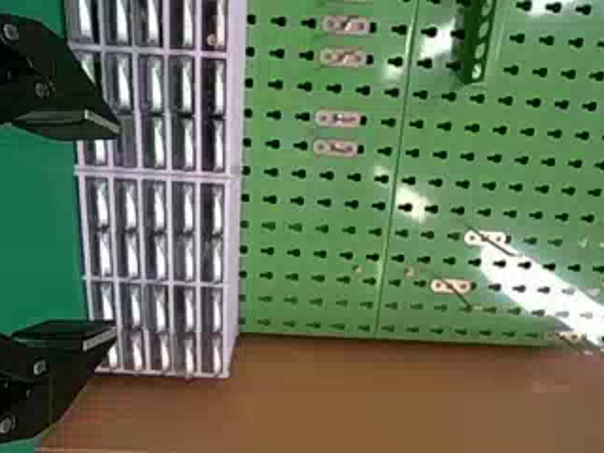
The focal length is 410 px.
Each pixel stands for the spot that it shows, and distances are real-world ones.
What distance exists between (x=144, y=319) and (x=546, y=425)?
0.726 m

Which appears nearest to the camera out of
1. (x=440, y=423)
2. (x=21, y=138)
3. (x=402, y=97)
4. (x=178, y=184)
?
(x=21, y=138)

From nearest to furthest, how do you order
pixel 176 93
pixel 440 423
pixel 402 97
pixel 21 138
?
pixel 21 138 → pixel 176 93 → pixel 440 423 → pixel 402 97

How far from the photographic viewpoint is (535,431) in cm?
70.1

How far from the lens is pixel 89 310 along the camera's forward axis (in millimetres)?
692

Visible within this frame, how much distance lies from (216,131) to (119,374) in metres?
0.494

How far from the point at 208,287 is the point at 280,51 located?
45.4 centimetres

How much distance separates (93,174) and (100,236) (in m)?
0.101

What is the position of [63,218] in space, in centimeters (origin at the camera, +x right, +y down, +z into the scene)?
(-35.9, -1.3, 60.0)

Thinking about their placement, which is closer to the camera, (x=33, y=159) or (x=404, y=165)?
(x=33, y=159)

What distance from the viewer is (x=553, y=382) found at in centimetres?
83.7

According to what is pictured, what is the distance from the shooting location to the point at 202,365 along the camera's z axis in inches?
28.17

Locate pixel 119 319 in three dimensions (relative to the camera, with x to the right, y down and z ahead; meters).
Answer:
(-0.314, 0.161, 0.690)

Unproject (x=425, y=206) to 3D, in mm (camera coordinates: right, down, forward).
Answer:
(249, -40, 829)

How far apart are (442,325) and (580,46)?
60.5cm

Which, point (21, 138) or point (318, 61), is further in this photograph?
point (318, 61)

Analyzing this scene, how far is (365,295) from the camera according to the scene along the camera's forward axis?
88.2 centimetres

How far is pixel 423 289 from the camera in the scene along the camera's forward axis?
88.1cm

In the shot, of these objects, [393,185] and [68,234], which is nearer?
[68,234]

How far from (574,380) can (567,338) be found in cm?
10.3

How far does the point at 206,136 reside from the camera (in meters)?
0.626

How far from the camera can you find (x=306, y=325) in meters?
0.898

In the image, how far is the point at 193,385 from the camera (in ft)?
2.419
